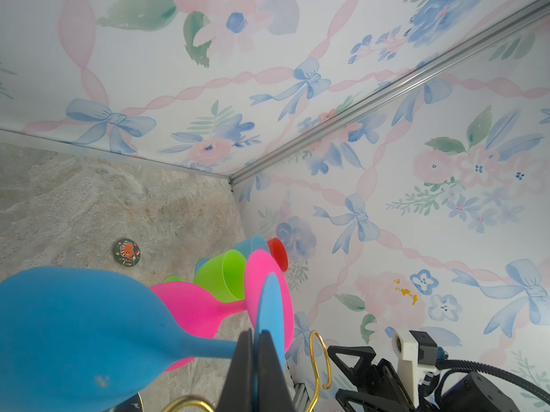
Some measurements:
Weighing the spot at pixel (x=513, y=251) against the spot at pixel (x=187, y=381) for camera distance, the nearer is the spot at pixel (x=187, y=381).
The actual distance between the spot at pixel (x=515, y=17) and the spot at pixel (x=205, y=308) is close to 87.9 cm.
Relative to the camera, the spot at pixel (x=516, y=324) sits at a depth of 59.9 cm.
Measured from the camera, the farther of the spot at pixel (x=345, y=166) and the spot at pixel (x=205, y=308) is the spot at pixel (x=345, y=166).
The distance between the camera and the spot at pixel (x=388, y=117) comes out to 71.2 cm.
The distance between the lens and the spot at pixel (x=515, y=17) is 59.4 cm.
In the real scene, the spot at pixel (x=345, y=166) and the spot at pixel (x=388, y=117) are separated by 17.3 cm, point to point.
